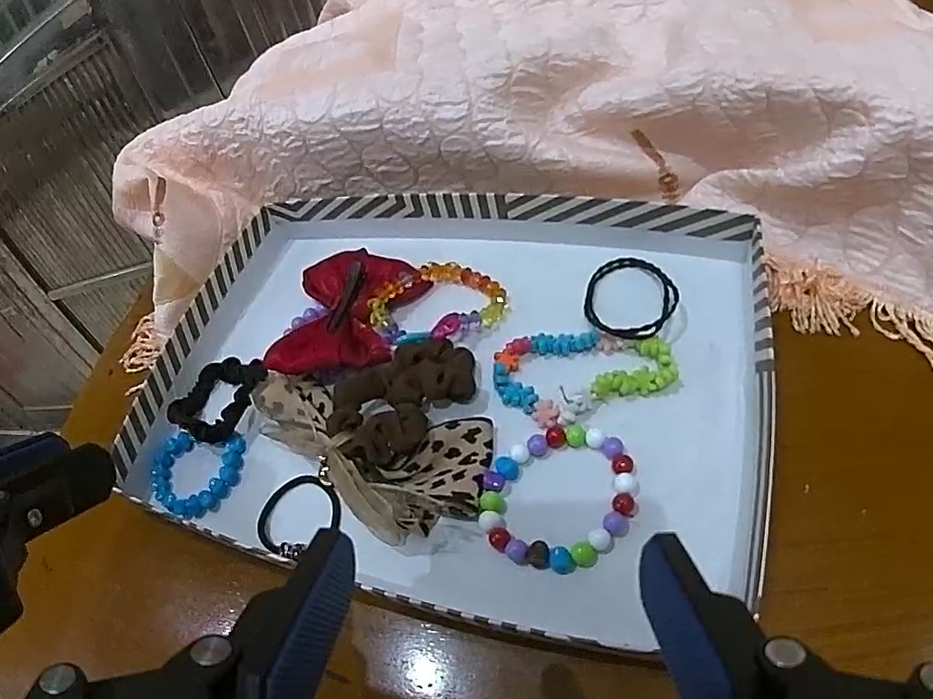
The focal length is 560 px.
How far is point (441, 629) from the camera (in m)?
0.219
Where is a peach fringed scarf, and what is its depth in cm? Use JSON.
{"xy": [640, 52], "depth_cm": 31.0}
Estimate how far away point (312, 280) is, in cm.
32.9
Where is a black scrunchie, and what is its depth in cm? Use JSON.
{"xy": [232, 371], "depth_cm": 31.1}
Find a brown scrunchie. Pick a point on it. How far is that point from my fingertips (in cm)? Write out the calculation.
Where the fingertips would meet: at (498, 549), depth: about 12.9 cm
Brown scrunchie: at (423, 371), depth: about 26.7 cm
Ahead = object depth - fingertip depth = 26.7 - 12.9 = 13.8 cm
Right of the fingertips: about -3.5 cm
Down from the fingertips: about -4.8 cm
Straight-line distance = sqrt(ahead^2 + right^2 + down^2) = sqrt(13.8^2 + (-3.5)^2 + (-4.8)^2) = 15.0 cm
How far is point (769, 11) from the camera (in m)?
0.257
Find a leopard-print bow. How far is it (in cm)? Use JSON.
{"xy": [398, 503], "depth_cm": 22.3}
